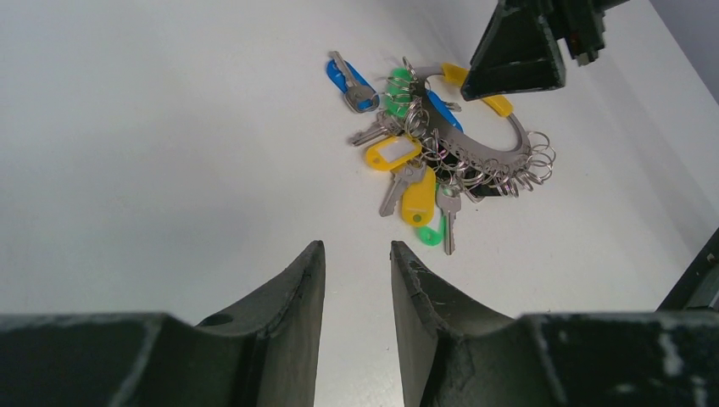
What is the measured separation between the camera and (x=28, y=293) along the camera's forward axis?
162 millimetres

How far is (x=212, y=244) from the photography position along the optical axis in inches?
7.86

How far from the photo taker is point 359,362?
212 millimetres

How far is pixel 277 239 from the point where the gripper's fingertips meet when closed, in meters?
0.081

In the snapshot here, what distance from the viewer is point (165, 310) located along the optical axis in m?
0.182

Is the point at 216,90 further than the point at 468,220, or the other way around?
the point at 468,220

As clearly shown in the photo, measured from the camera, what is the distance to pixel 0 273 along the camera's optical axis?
16.1 centimetres

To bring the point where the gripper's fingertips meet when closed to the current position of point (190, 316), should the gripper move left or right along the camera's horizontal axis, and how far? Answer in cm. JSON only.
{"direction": "left", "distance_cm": 8.5}

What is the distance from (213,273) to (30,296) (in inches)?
3.02

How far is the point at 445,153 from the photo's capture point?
27.6 cm

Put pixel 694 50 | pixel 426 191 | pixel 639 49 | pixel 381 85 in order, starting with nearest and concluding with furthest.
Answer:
pixel 426 191 → pixel 381 85 → pixel 639 49 → pixel 694 50

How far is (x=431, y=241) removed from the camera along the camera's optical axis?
0.257 meters

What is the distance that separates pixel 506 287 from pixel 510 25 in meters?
0.183

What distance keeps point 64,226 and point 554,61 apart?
0.970ft

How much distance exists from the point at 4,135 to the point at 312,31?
7.61 inches

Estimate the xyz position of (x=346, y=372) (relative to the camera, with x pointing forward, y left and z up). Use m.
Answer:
(0.207, 0.009, -0.094)

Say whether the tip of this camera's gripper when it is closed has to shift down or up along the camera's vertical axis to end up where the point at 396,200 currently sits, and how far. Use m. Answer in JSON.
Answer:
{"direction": "up", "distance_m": 0.021}

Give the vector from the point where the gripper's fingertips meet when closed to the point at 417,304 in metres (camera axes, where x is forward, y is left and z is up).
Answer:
(-0.067, -0.015, -0.005)

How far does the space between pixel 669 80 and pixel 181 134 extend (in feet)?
2.015

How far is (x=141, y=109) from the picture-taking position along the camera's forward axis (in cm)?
20.6

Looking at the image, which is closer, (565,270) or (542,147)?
(565,270)

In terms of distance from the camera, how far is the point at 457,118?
0.307m

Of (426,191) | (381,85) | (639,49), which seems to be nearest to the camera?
(426,191)

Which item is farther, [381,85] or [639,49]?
[639,49]

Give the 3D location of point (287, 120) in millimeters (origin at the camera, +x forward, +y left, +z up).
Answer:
(242, 50, 57)

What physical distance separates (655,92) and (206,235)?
1.852ft

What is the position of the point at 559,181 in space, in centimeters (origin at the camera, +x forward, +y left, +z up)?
(33.6, -18.1, 2.4)
